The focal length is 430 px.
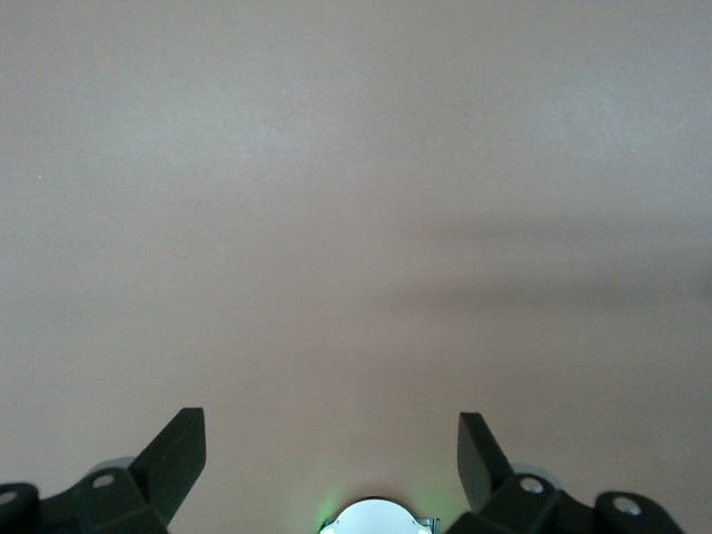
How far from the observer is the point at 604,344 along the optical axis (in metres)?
0.649

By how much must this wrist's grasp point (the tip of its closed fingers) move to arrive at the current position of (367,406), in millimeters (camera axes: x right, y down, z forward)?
(23, 150, 515)

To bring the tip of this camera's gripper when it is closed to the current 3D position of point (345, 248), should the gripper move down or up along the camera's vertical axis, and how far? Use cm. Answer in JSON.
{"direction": "up", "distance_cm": 9.6}

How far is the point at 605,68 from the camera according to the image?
561mm

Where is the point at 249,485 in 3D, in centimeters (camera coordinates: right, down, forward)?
(-18.3, 35.7, 71.6)

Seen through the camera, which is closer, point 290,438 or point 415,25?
point 415,25

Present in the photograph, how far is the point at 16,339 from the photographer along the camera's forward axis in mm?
664

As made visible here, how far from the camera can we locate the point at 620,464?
696 millimetres

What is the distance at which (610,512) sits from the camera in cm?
9.4

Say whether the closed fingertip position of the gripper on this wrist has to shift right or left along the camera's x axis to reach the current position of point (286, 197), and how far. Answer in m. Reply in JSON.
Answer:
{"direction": "left", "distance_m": 0.092}

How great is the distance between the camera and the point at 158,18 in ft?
1.829

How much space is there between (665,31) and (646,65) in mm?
43

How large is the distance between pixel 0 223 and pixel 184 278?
0.275 meters

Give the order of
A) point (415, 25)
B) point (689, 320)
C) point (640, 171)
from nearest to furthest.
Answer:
point (415, 25) < point (640, 171) < point (689, 320)

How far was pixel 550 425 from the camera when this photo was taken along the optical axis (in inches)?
26.83

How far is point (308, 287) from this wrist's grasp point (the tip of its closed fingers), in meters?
0.478

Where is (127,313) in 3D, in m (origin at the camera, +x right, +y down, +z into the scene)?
(-0.352, 0.063, 0.651)

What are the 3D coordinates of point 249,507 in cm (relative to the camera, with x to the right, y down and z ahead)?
(-18.6, 40.0, 72.6)

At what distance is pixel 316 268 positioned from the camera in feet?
2.065

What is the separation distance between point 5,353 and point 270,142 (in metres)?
0.535

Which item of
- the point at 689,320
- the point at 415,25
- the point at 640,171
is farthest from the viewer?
the point at 689,320

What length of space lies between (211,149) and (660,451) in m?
0.833

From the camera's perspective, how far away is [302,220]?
0.614 metres

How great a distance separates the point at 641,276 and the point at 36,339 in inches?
36.19

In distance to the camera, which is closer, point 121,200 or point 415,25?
point 415,25

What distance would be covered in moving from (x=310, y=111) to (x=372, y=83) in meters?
0.089
